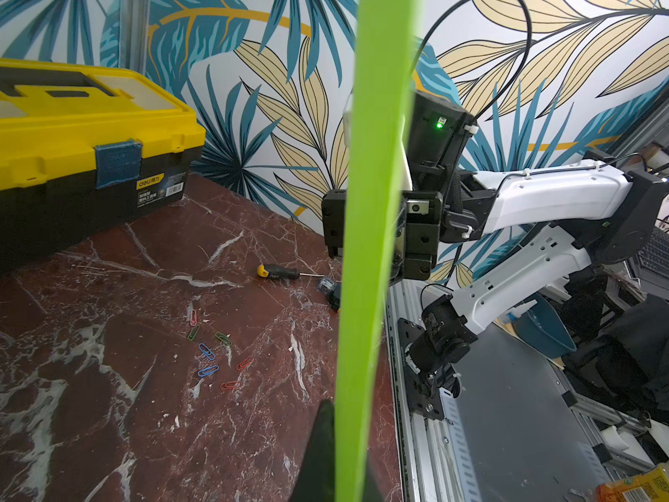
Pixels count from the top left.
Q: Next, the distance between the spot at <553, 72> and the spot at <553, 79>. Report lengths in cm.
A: 1.2 centimetres
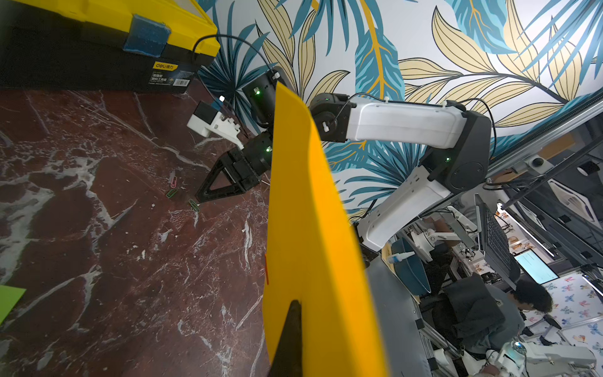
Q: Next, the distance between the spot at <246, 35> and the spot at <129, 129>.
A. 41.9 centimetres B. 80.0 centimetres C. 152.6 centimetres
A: A
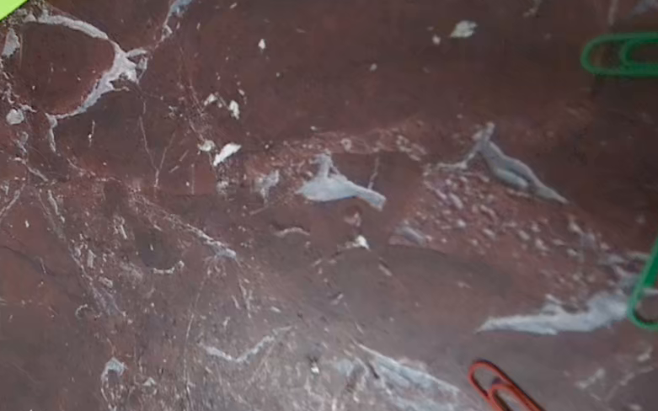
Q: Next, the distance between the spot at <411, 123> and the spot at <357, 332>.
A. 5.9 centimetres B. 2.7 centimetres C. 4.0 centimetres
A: A
